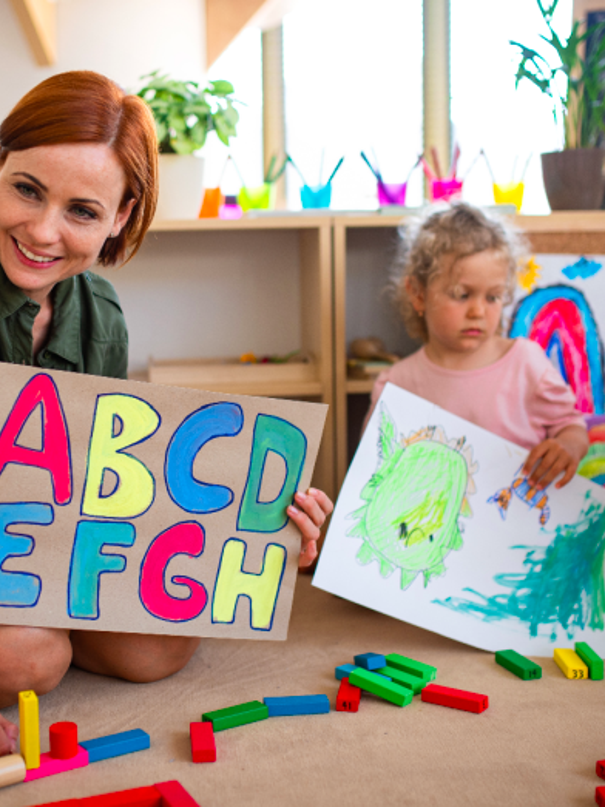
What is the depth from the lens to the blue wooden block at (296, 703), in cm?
111.7
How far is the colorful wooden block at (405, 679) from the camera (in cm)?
118.9
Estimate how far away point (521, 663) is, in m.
1.23
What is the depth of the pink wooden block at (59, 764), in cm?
96.7
